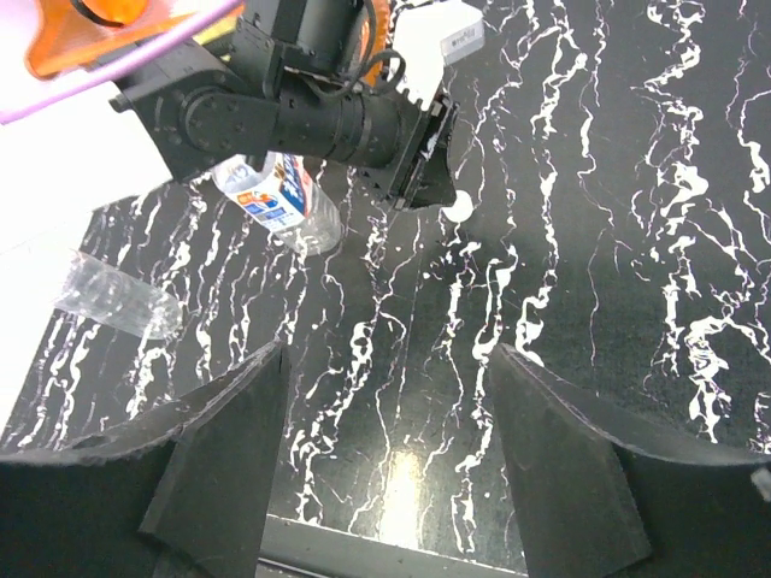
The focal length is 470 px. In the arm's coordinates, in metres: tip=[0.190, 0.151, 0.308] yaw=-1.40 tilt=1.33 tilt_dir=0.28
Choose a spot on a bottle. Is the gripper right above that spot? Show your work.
Bottle: pixel (280, 195)
Where the gripper would land: (529, 451)
Gap right in the picture: about -0.188 m
Gap up in the picture: about 0.232 m
Picture right, in the arm's axes = (cos(yaw), sin(yaw)) = (cos(-1.40), sin(-1.40)) = (0.170, -0.985)
Picture up, in the arm's axes = (-sin(yaw), cos(yaw)) = (0.985, 0.170)
Move = gap right * picture right + gap up * picture up = -0.188 * (0.170, -0.985) + 0.232 * (0.985, 0.170) = (0.197, 0.225) m
New position = tip + move = (0.190, 0.151) + (0.197, 0.225) = (0.387, 0.376) m
Length of the move = sqrt(0.197^2 + 0.225^2) = 0.299 m
Lined up (within 0.02 m)? 0.299 >= 0.02, so no
